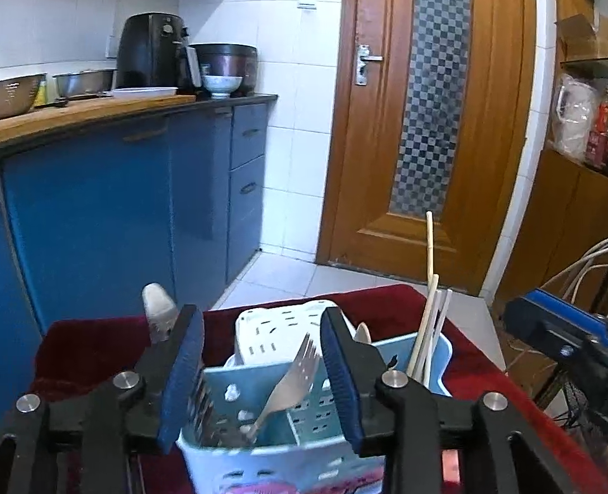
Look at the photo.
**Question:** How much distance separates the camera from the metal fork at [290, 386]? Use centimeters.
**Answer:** 20.1 centimeters, roughly.

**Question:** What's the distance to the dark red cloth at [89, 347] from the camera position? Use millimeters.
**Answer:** Depth: 352 millimeters.

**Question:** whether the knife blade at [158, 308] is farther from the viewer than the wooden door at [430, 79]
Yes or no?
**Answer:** No.

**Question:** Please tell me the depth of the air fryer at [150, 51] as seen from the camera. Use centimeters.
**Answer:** I'd estimate 87.0 centimeters.

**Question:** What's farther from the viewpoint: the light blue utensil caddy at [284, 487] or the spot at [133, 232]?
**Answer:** The spot at [133, 232] lies farther out.

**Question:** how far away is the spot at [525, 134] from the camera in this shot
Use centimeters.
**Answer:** Roughly 123.3 centimeters.

